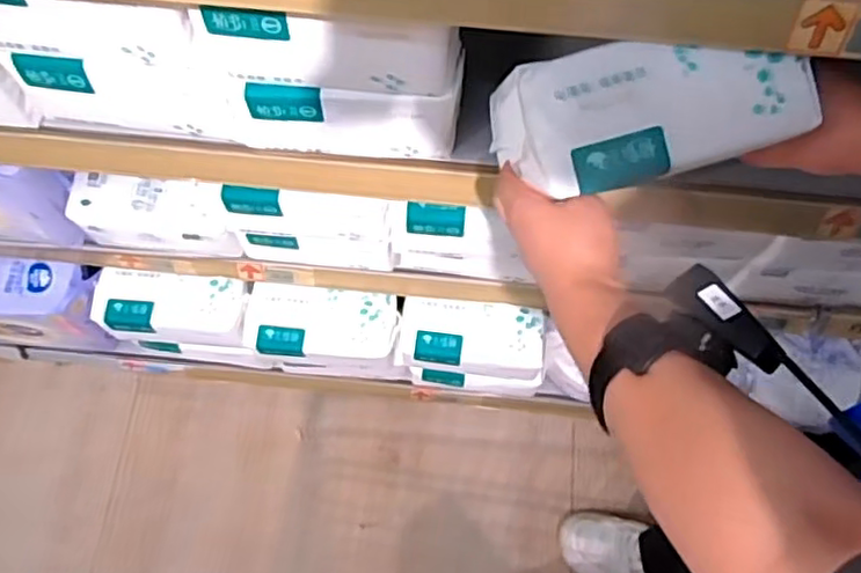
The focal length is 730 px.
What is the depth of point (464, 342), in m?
1.003
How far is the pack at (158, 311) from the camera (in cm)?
105.1
